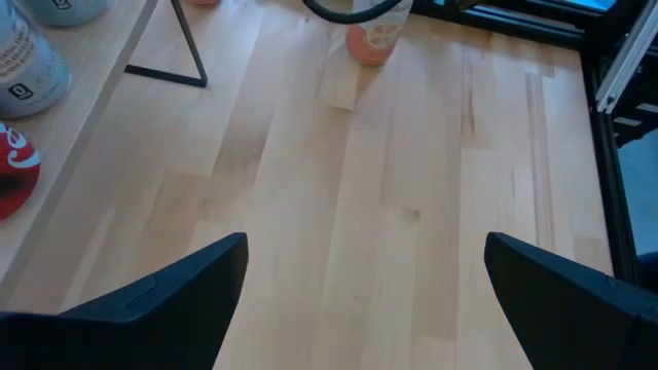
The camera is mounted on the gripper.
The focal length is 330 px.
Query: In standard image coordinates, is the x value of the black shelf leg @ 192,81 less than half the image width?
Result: yes
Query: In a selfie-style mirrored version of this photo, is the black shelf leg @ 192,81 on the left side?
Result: no
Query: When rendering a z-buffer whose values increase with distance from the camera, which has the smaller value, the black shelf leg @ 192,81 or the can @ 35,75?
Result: the can
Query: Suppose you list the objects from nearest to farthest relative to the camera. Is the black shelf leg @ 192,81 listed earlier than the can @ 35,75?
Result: no
